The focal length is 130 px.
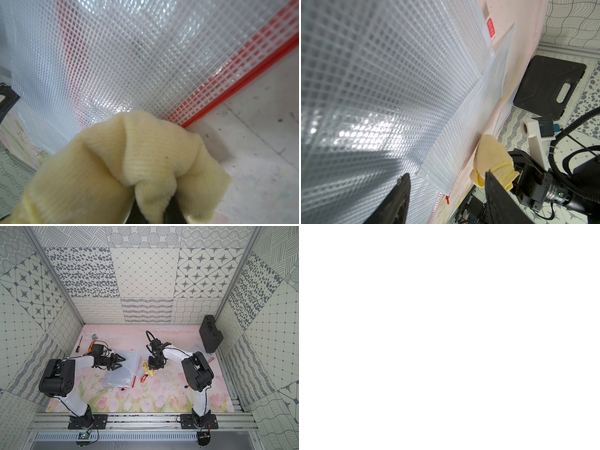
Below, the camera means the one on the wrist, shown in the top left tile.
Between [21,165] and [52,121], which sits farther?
[21,165]

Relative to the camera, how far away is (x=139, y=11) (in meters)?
0.073

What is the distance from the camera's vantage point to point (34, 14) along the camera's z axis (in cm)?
10.5

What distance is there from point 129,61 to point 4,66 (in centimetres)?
19.9

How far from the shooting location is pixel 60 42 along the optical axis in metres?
0.107

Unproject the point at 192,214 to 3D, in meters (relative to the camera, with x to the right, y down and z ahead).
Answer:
(0.026, 0.058, 0.076)

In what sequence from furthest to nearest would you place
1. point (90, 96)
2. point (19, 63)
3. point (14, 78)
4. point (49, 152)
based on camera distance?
point (49, 152) > point (14, 78) > point (19, 63) > point (90, 96)

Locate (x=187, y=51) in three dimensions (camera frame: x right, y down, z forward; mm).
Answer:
(22, -33, 72)

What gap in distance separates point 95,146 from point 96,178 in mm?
16

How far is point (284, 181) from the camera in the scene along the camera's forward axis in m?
0.085

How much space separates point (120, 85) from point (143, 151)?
5.7 cm

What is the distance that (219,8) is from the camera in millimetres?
57

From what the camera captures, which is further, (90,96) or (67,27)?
(90,96)

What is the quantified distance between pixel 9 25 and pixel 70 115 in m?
0.098

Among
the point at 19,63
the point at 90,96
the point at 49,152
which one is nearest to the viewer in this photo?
the point at 90,96

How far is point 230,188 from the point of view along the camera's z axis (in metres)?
0.108

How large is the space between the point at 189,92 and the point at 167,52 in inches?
1.10

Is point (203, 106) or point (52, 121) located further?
point (52, 121)

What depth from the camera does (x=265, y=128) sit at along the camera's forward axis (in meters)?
0.074

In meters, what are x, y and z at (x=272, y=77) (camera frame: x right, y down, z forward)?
(0.063, -0.016, 0.062)

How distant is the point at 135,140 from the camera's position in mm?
69

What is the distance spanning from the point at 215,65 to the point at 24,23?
0.536 ft

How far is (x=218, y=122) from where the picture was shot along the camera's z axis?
85 millimetres
